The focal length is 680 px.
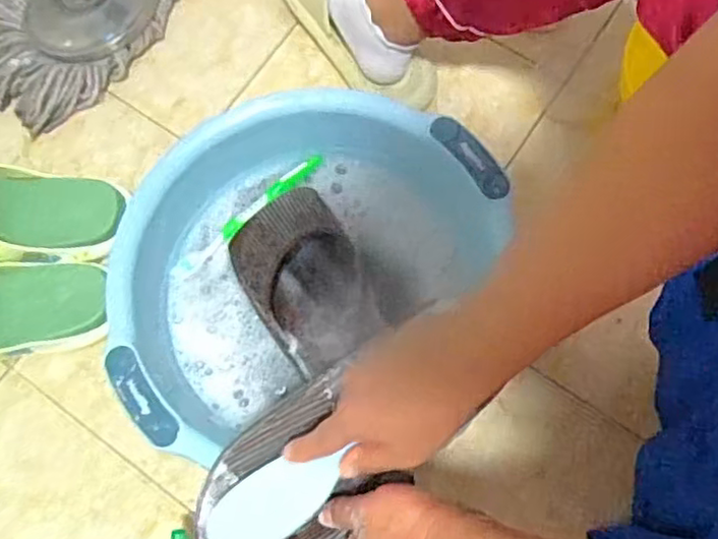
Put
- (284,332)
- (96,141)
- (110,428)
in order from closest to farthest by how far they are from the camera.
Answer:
(284,332) → (110,428) → (96,141)

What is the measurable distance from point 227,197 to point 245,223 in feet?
0.166

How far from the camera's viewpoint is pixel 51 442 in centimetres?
68.9

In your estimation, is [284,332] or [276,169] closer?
[284,332]

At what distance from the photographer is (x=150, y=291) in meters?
0.662

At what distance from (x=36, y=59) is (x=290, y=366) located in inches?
18.46

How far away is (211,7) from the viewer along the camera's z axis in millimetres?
827

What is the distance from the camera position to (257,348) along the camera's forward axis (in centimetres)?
66.6

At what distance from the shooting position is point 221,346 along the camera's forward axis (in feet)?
2.174

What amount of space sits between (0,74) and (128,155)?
18.5 centimetres

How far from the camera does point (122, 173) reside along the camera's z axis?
77.9cm

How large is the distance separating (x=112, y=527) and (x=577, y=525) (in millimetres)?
448

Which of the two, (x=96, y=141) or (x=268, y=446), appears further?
(x=96, y=141)

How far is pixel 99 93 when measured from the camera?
79.9 centimetres

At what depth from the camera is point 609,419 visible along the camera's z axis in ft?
2.137

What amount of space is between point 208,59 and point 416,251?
1.170 ft

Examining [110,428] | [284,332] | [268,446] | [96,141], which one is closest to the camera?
[268,446]

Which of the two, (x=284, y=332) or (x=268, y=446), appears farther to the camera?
(x=284, y=332)

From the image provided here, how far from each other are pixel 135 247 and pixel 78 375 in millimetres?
191

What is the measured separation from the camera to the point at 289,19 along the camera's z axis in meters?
0.814

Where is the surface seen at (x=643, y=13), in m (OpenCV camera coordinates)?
(0.189, -0.170, 0.451)

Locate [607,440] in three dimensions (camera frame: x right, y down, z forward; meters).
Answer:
(0.238, 0.164, 0.651)

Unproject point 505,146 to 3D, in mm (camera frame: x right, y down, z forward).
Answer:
(169, -141, 785)
